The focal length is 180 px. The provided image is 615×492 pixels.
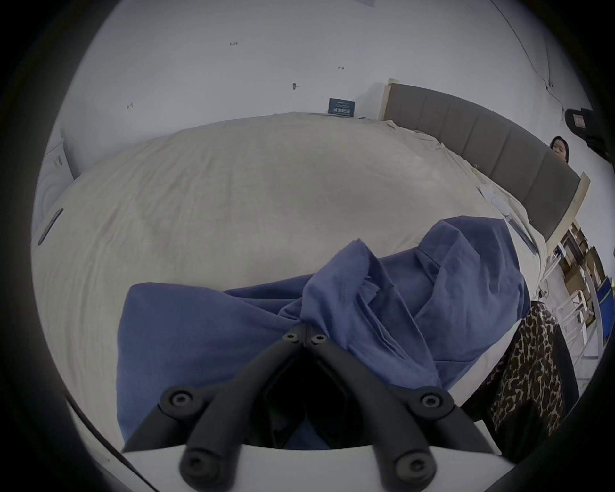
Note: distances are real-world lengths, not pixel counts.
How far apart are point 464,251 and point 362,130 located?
619mm

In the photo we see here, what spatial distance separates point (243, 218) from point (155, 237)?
0.118 metres

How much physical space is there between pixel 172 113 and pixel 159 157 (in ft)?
2.193

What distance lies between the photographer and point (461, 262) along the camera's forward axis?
134 mm

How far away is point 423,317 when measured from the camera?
0.428 ft

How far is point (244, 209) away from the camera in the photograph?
217 mm

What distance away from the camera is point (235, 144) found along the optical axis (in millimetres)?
380

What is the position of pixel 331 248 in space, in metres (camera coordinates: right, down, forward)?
(0.024, 0.002, 0.191)

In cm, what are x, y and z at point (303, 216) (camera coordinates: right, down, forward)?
(-0.5, -3.7, 22.0)

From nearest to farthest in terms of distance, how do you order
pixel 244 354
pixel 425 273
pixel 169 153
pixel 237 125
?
pixel 244 354 < pixel 425 273 < pixel 169 153 < pixel 237 125

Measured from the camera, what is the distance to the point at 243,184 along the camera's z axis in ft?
0.837

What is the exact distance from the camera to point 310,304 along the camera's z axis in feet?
0.364

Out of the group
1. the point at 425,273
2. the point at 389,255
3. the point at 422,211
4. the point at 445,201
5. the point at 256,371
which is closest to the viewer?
the point at 256,371

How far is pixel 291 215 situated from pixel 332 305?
133 mm

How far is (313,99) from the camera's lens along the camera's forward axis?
842 mm

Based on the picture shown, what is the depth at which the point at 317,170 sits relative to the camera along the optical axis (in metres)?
0.304

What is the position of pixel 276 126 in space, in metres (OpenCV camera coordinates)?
(-0.111, -0.419, 0.536)

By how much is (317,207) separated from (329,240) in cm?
5.7

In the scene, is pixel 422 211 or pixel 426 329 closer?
pixel 426 329

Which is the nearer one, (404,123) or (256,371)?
(256,371)

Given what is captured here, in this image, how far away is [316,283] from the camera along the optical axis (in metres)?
0.117

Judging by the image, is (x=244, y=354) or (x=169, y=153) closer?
(x=244, y=354)

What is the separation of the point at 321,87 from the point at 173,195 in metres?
1.064
